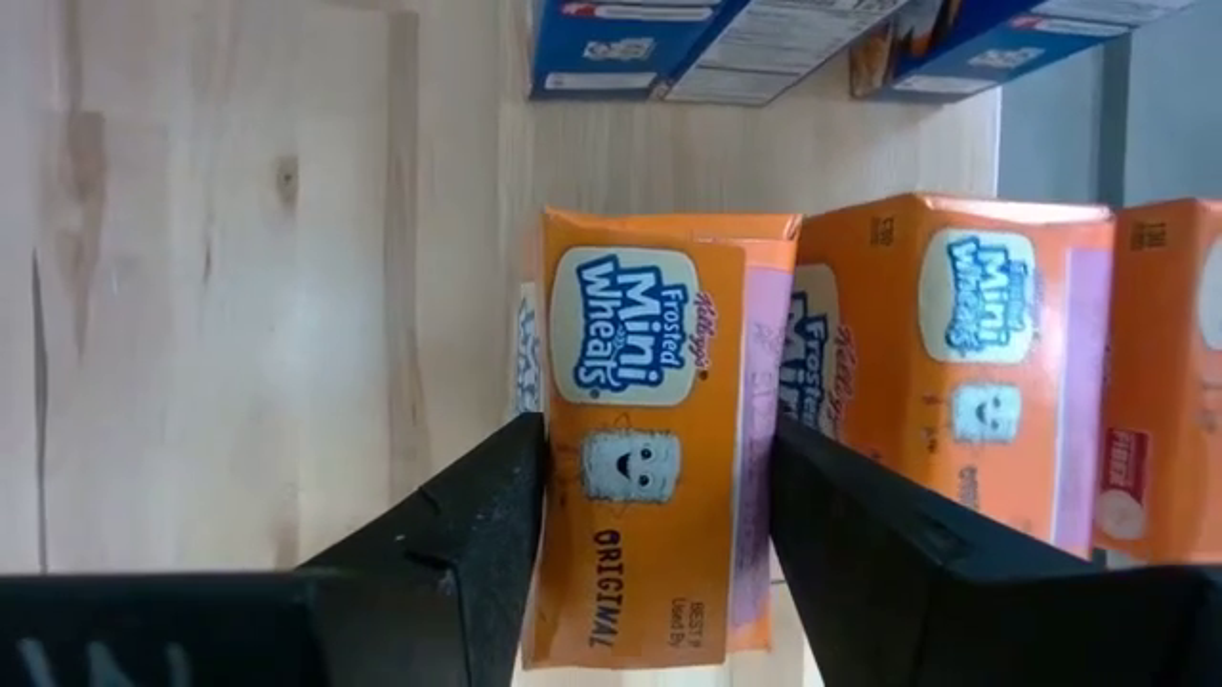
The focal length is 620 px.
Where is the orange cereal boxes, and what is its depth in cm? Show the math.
Location: (659, 430)
Endpoints: (548, 437), (767, 444)
Size in the image = sqrt((767 - 548)^2 + (444 - 437)^2) = 219 px
Real size ≈ 3.3 cm
Distance from the camera = focal length * real size / size in the image = 620 * 3.3 / 219 = 9.3 cm
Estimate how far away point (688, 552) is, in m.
0.093
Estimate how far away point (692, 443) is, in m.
0.091
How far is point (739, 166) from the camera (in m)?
0.223
